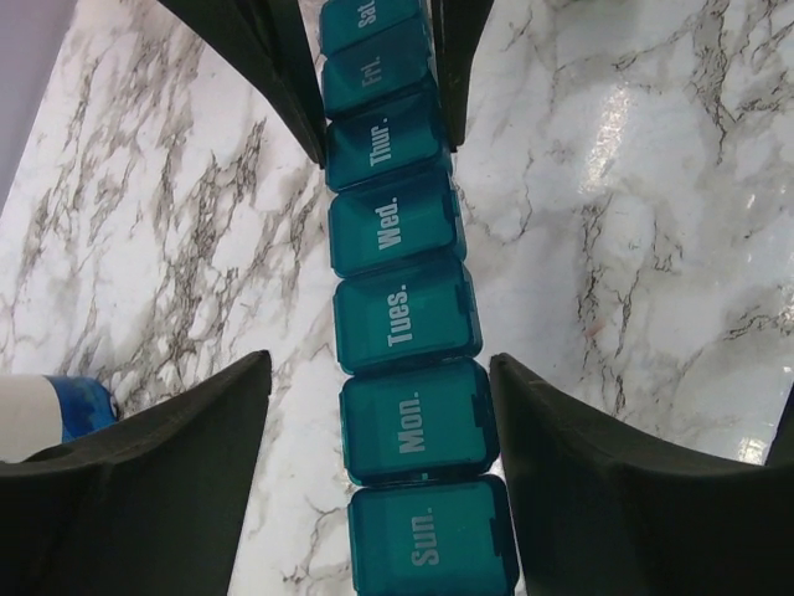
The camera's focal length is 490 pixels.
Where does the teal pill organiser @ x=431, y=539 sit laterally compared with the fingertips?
About 0.5 inches right.
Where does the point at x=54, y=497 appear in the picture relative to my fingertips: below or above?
The point at x=54, y=497 appears below the fingertips in the picture.
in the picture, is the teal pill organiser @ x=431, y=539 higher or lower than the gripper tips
The teal pill organiser @ x=431, y=539 is lower in the picture.
